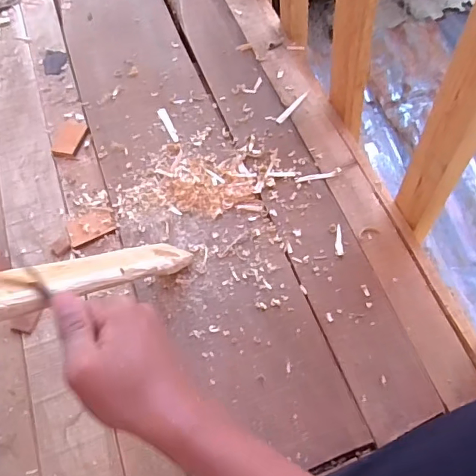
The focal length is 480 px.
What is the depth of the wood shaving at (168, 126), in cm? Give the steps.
Edges: (159, 108), (177, 142)
Actual span ≈ 5.9 cm
Span in pixels = sqrt((177 - 159)^2 + (142 - 108)^2) = 38 px
Distance = focal length * actual span / span in pixels = 480 * 5.9 / 38 = 74.5 cm
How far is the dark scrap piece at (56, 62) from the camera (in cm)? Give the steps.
Edges: (55, 50), (55, 75)
Actual span ≈ 4.3 cm
Span in pixels = 75 - 50 = 25 px
Distance = focal length * actual span / span in pixels = 480 * 4.3 / 25 = 82.6 cm
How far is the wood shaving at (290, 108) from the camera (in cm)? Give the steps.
Edges: (277, 123), (308, 91)
Actual span ≈ 6.9 cm
Span in pixels = sqrt((308 - 277)^2 + (123 - 91)^2) = 45 px
Distance = focal length * actual span / span in pixels = 480 * 6.9 / 45 = 73.6 cm
